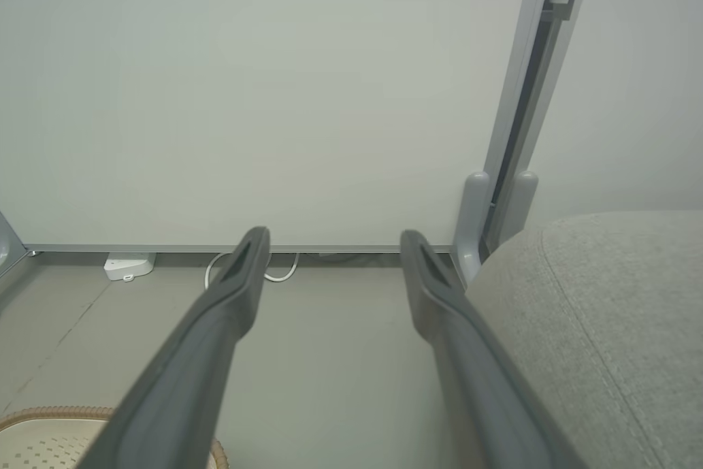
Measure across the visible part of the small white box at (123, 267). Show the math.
Real span ≈ 10.0 cm
Edge pixels: (104, 267), (153, 267)
Span in the image = 153 − 104 = 49 px
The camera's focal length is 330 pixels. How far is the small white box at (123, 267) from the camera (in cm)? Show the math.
Distance from the camera = focal length × real span / span in the image = 330 × 10.0 / 49 = 67.3 cm
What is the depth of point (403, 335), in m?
0.588
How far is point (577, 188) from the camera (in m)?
0.568
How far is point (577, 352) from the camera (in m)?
0.198
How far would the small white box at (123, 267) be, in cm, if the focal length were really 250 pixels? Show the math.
Distance from the camera = focal length × real span / span in the image = 250 × 10.0 / 49 = 51.0 cm
